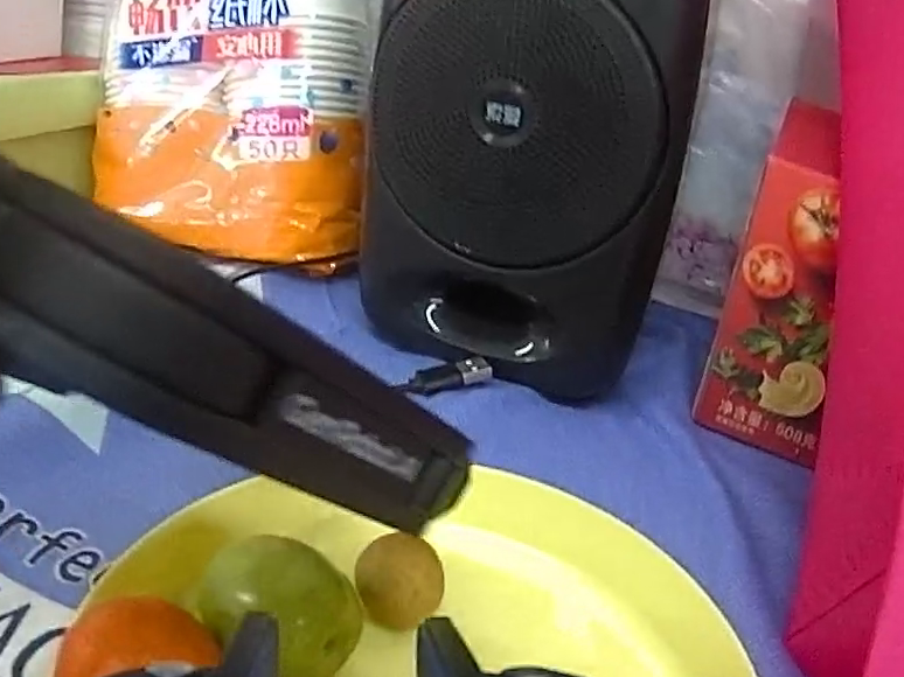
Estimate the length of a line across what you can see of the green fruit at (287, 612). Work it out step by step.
Actual span ≈ 4.3 cm
Edge pixels: (218, 552), (344, 662)
Span in the image = √((344 - 218)² + (662 - 552)²) = 167 px
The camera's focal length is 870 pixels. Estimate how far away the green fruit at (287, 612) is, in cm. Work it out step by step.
Distance = focal length · actual span / span in the image = 870 · 4.3 / 167 = 22.4 cm
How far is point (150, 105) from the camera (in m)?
0.410
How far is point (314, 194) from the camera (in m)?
0.408
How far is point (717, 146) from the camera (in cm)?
39.5
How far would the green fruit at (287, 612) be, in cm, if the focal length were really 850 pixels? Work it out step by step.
Distance = focal length · actual span / span in the image = 850 · 4.3 / 167 = 21.9 cm
